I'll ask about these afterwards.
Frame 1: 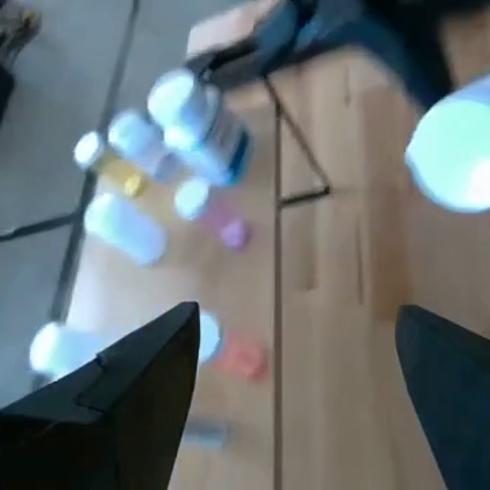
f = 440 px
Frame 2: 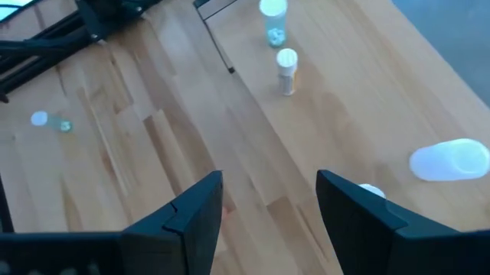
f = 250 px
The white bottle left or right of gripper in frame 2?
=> Right.
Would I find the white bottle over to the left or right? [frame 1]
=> Left.
